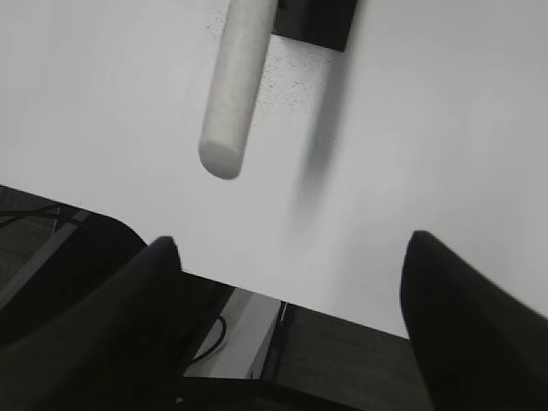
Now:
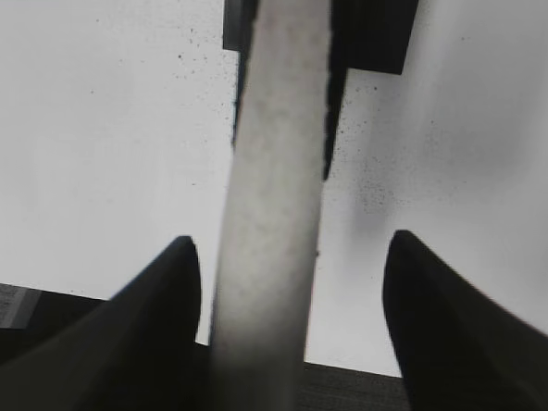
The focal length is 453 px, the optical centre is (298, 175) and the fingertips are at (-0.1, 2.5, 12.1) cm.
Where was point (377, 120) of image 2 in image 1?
[328, 84]
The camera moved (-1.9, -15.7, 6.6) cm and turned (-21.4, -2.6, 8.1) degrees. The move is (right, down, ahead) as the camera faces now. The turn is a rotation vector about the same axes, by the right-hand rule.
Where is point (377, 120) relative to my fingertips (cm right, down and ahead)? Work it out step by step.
Match in image 1: (328, 84)
Lens distortion: small
Corrected for the turn = (328, 84) rotated by (21.4, 2.6, -8.1) degrees = (327, -123)
Shift in y = -123 - 120 = -243 px
Pixels from centre = -123 - 175 = -298 px
Depth = (focal length × move down - pixels from centre × move ahead) / shift = (453 × (-15.7) - (-298) × 6.6) / (-243) = (-7112.1 - (-1966.8)) / (-243) = -5145.3 / (-243) = 21.2 cm
Right of the camera = (x - centre x) × depth / focal length = (377 - 298) × 21.2 / 453 = 3.7 cm
Down from the camera = (y - centre y) × depth / focal length = (120 - 175) × 21.2 / 453 = -2.6 cm
Offset = (right, down, depth) - fingertips = (3.7, -2.6, 21.2) - (-0.1, 2.5, 12.1) = (3.8, -5.1, 9.1) cm
Between the fingers? no
